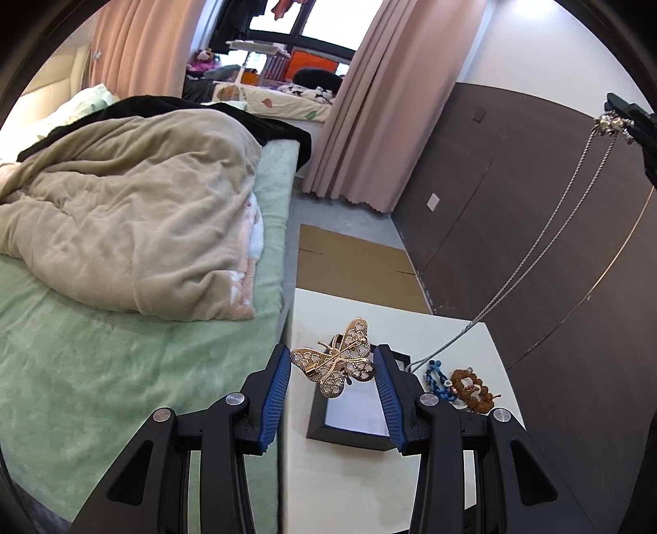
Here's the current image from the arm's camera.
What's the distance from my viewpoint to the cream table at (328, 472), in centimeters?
22.3
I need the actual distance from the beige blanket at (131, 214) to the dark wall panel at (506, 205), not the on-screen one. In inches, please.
47.0
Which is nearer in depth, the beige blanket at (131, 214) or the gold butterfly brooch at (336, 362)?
gold butterfly brooch
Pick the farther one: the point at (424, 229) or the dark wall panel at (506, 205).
point at (424, 229)
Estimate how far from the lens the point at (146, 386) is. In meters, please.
0.216
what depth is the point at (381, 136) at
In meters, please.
1.364
